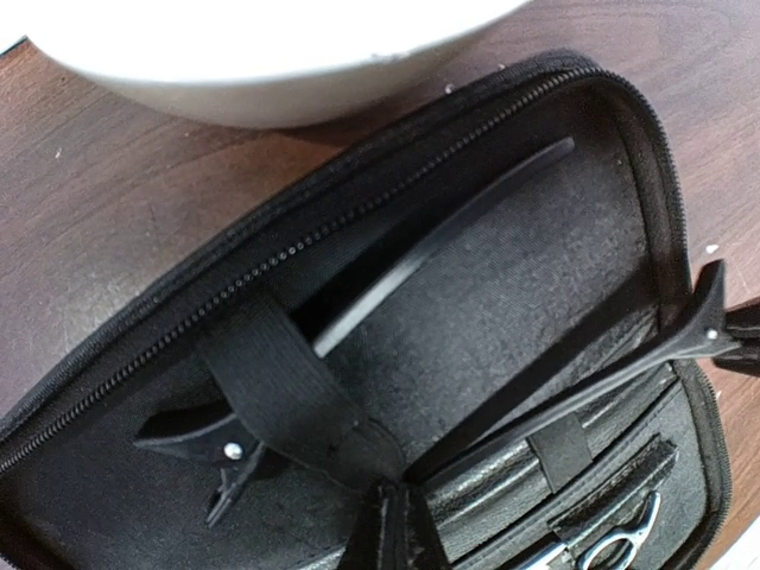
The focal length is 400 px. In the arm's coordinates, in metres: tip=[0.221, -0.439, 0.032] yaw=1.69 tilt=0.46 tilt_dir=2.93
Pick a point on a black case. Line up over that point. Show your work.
Black case: at (576, 260)
Going straight down, the gripper lands at: (385, 476)
Error right in the image ≈ 0.058 m
Error up in the image ≈ 0.064 m
Image right, in the arm's axes = (cos(yaw), sin(yaw)) = (cos(1.69), sin(1.69)) = (-0.119, 0.993)
Image up, in the arm's axes = (-sin(yaw), cos(yaw)) = (-0.993, -0.119)
Move = error right * image right + error up * image up = 0.058 * (-0.119, 0.993) + 0.064 * (-0.993, -0.119) = (-0.070, 0.050) m
New position = tip + move = (0.221, -0.439) + (-0.070, 0.050) = (0.151, -0.389) m
Distance to move = sqrt((-0.070)^2 + 0.050^2) = 0.086 m
Already lined up (within 0.02 m)? 0.086 >= 0.02, so no
